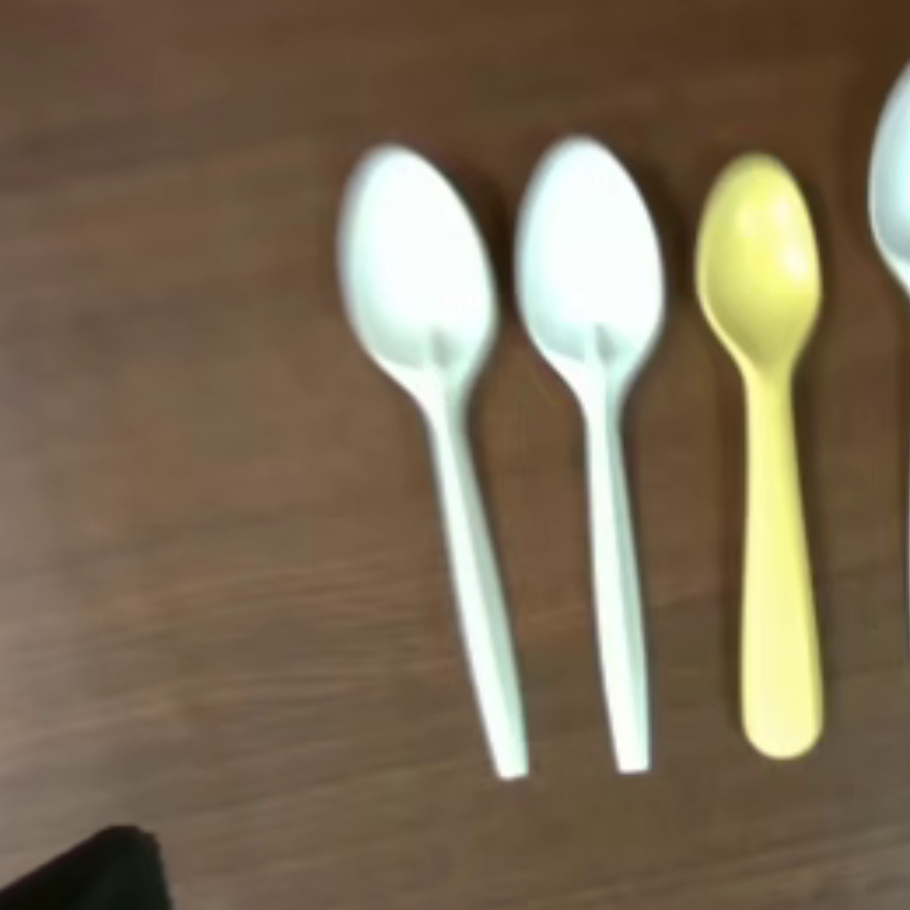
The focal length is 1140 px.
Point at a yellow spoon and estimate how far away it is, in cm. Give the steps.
Location: (754, 246)
Endpoints: (759, 155), (759, 750)
Apparent size = 750 - 155 = 595 px
Actual size ~ 16.0 cm
Distance from the camera = focal length * actual size / apparent size = 1140 * 16.0 / 595 = 30.7 cm
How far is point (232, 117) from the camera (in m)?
0.301
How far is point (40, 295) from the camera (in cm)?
29.8
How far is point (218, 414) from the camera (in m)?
0.302
